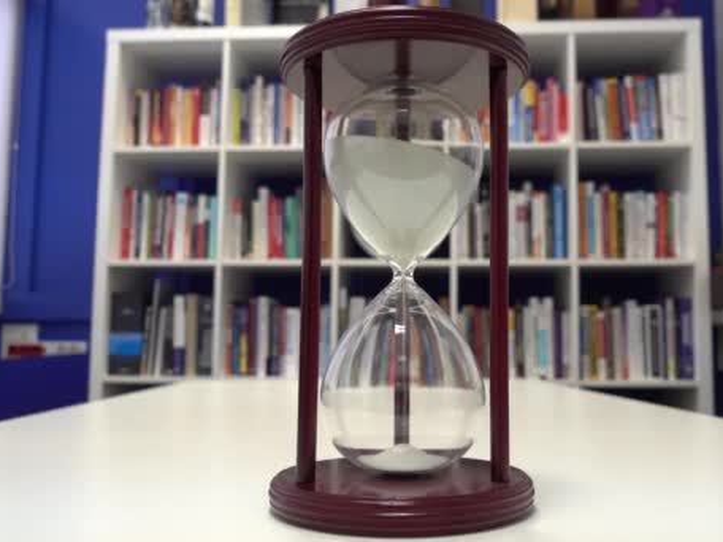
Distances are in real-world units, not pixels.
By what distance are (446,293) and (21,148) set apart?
72.7 inches

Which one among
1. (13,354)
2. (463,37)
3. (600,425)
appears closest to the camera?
(463,37)

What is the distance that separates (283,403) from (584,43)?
200cm

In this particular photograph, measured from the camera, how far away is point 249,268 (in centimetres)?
280

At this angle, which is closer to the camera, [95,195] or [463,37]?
[463,37]

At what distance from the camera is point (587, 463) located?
63cm

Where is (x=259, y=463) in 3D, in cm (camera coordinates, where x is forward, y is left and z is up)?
(64, 9, -16)

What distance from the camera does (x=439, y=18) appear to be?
454 mm

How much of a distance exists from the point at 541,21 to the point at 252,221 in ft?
4.13

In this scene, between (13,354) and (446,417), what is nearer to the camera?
(446,417)

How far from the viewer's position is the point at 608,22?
8.50 feet

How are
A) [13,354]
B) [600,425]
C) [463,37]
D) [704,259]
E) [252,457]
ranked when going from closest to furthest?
[463,37]
[252,457]
[600,425]
[704,259]
[13,354]

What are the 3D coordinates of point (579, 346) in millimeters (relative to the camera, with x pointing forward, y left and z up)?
(2564, -749, -259)

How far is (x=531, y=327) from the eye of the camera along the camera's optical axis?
2613mm

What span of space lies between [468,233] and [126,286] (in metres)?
1.29

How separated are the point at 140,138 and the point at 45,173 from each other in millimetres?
617

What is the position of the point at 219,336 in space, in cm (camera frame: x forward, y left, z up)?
(267, 49, -23)

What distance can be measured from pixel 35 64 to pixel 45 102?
6.3 inches

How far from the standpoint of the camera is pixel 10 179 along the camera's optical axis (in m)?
3.17

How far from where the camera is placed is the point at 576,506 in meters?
0.47

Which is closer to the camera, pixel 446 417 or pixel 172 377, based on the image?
pixel 446 417

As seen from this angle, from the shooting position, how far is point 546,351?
2.59 metres

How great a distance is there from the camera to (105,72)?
2.99 meters
